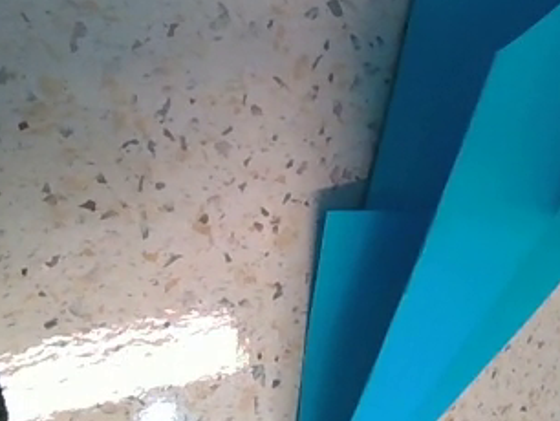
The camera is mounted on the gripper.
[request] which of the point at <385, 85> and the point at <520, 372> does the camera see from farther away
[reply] the point at <520, 372>
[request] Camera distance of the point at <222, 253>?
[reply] 14.4 cm
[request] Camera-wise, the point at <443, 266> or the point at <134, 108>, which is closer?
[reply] the point at <134, 108>
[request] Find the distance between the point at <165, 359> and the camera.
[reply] 14.3 cm
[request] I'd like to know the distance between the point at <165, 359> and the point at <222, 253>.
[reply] 2.3 cm
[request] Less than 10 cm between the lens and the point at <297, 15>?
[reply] no
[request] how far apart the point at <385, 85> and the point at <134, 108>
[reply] 6.0 cm
